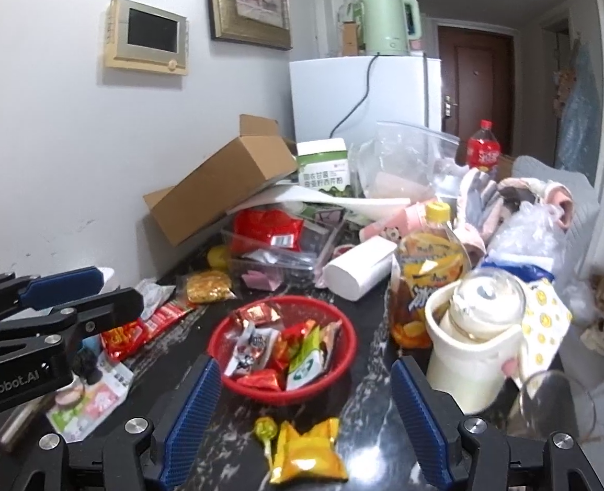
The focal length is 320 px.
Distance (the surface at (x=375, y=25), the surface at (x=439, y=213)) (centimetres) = 87
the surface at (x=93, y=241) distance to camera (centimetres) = 50
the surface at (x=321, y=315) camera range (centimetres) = 43
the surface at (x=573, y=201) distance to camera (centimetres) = 44
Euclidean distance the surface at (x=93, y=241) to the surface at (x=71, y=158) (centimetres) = 16
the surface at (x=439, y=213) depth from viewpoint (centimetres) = 35
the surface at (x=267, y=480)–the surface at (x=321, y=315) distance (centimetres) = 23
